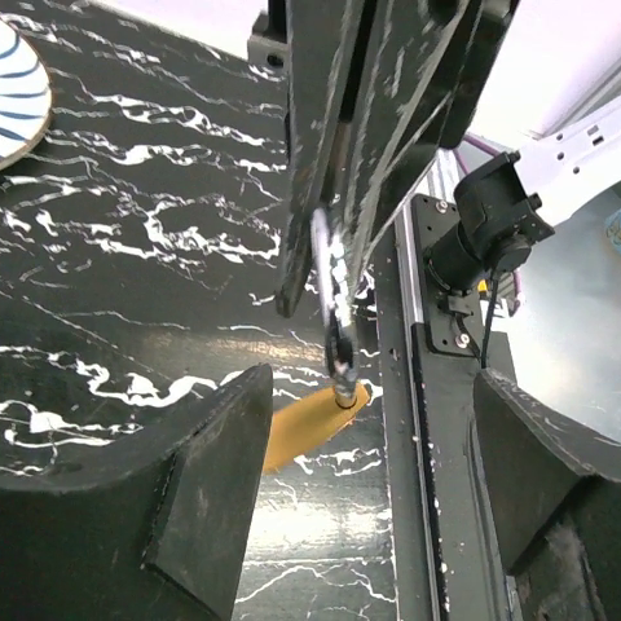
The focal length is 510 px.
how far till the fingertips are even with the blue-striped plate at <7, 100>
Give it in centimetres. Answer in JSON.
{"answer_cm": 31.0}

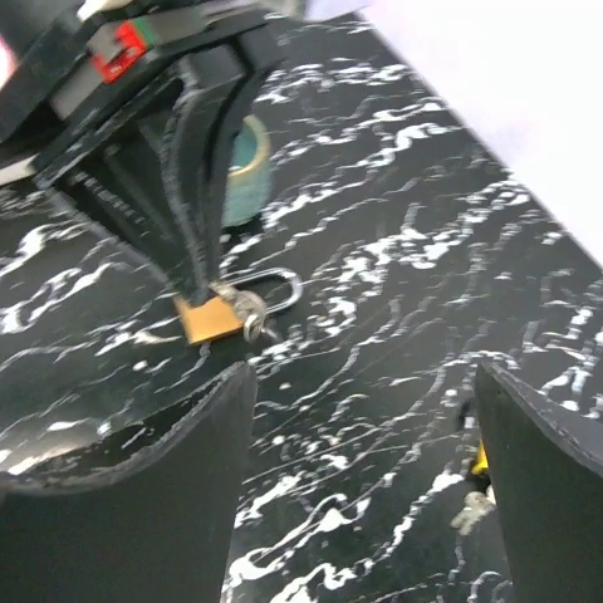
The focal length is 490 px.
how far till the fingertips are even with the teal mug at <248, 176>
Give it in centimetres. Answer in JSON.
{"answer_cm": 29.7}

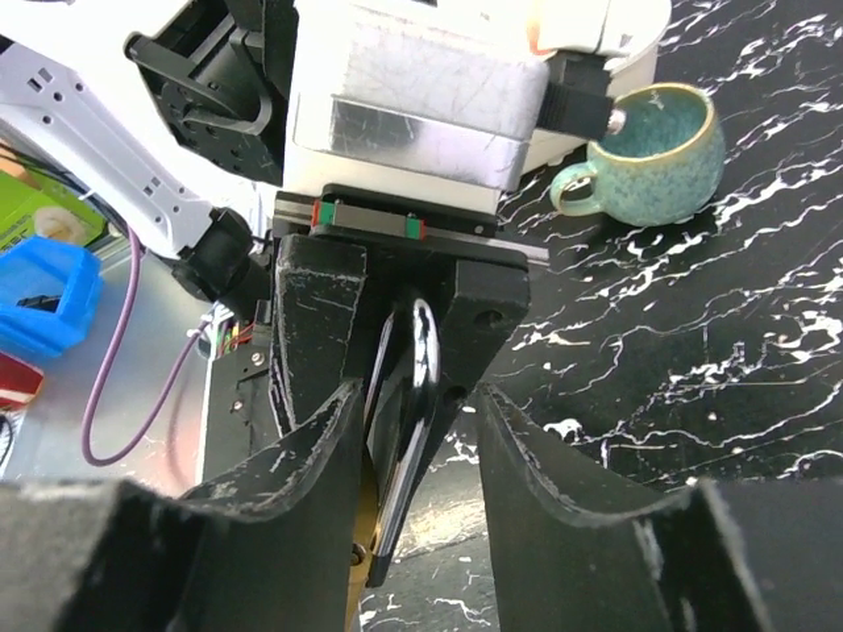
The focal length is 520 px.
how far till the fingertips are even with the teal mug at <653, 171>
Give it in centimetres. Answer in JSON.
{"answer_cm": 26.1}

